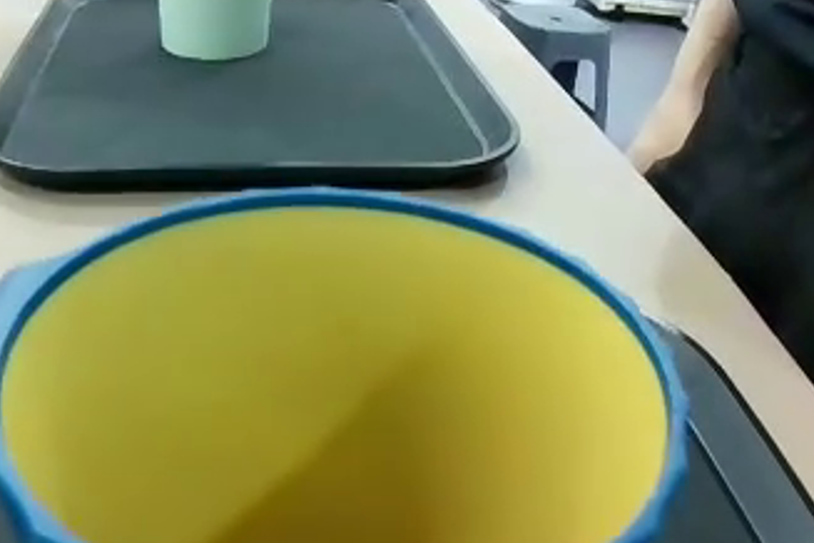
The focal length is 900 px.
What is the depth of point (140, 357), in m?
0.123
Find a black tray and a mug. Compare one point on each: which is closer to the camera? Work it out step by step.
Black tray: at (362, 95), depth ~ 48.5 cm
Mug: at (329, 457), depth ~ 14.5 cm
Comparison: 14.5 < 48.5
Answer: mug
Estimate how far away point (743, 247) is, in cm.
39.0
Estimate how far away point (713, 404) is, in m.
0.273
